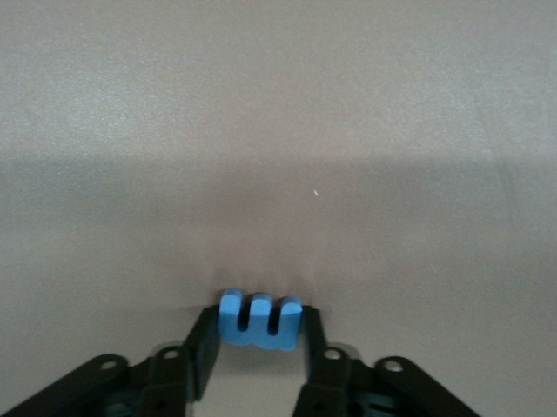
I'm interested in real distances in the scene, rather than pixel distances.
Find the distance between point 281,307 and point 352,16. No need to be exact.
~0.12 m
Determine whether point 171,403 or point 522,193 is closer to the camera.
point 171,403
the depth at point 377,310? No need to be exact.
~0.16 m
Depth of point 253,263 from the viewer? No need to be exact.
~0.15 m
Depth estimate for point 281,307, please. No need to be exact.
~0.15 m
How far off is point 249,329 from whoever took this picture? No need to be exact.
~0.15 m
Would point 352,16 be more than 0.18 m from the camera in this shot? Yes or no?
no
